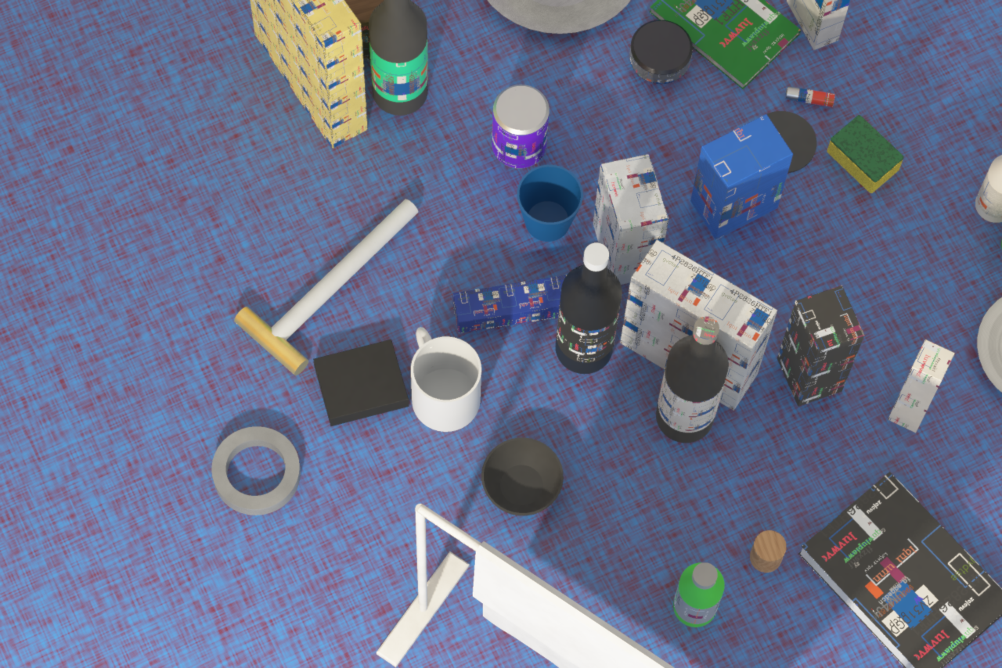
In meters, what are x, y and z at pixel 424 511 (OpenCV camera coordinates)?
(-0.085, 0.197, 2.849)

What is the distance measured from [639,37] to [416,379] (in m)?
0.586

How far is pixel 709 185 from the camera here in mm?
3349

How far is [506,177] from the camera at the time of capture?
3463 millimetres

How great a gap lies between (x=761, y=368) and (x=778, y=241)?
0.186 metres

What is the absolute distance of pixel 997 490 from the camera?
3.309 metres

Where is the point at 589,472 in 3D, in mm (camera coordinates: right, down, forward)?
(113, 178, 3307)

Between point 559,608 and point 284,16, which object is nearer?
point 559,608

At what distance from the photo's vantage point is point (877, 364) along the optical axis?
3372mm

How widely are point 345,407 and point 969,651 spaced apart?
0.849 m

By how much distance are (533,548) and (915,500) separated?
49.0 cm

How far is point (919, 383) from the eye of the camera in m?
3.200

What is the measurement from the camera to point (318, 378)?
3319 mm

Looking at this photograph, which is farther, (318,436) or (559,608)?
(318,436)

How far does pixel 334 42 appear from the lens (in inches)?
126.61

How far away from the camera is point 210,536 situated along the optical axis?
326.4 cm

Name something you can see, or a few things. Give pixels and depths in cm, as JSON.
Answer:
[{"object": "box", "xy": [361, 382], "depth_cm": 331.7}]
